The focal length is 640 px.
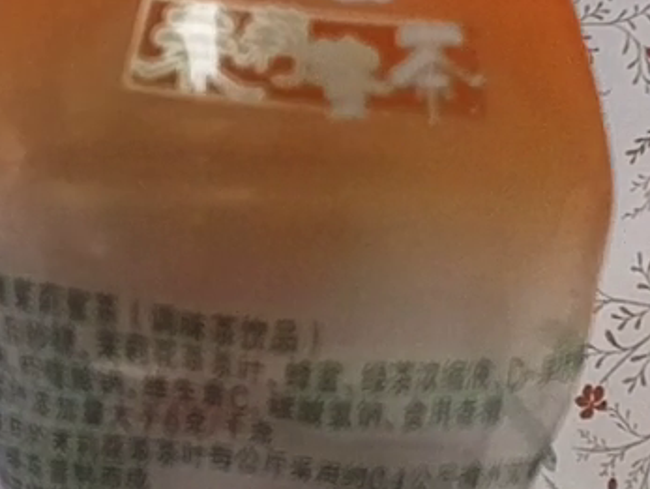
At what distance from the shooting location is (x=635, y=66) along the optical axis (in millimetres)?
346

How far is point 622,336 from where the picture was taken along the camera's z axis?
334 millimetres

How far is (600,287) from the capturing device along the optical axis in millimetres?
347

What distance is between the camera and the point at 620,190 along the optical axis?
0.346 m

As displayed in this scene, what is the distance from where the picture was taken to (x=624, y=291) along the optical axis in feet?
1.105

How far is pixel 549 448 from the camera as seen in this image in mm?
350

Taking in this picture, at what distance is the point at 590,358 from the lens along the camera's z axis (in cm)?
34.5

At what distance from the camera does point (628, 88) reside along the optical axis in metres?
0.348
